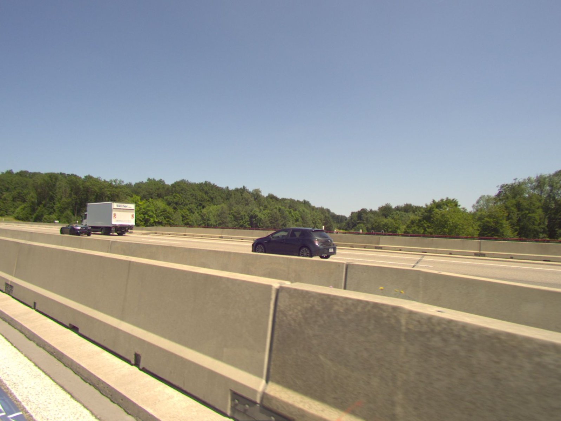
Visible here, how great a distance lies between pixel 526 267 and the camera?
55.5ft

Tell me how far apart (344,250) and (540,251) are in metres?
12.1

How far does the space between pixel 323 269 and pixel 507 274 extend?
22.8 ft

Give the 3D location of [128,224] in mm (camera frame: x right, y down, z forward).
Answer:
(-15344, 1349, 34557)

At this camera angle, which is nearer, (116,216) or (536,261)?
(536,261)

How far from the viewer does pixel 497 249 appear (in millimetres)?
20111

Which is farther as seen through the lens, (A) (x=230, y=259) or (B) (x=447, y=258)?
(B) (x=447, y=258)

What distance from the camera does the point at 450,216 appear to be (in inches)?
2106

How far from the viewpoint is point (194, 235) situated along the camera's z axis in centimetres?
3711

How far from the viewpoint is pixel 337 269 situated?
42.6 feet

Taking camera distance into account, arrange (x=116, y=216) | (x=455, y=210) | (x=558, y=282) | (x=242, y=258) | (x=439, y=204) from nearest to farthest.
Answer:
(x=558, y=282) → (x=242, y=258) → (x=116, y=216) → (x=455, y=210) → (x=439, y=204)

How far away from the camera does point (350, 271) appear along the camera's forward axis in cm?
1255

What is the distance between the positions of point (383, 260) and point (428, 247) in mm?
10082

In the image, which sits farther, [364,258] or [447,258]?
[447,258]

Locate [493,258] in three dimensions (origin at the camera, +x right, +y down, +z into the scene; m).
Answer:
(11.86, 2.59, 20.13)

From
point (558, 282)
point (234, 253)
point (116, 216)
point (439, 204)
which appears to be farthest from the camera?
point (439, 204)

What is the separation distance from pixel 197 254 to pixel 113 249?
10.1 metres

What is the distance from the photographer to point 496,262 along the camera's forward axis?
63.2ft

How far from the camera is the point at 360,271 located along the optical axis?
13.0 meters

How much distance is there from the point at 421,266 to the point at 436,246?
25.1ft

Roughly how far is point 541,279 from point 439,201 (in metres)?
53.6

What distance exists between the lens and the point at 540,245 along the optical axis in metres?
18.9

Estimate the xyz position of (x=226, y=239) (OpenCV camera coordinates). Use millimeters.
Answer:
(-5286, 2716, 33779)
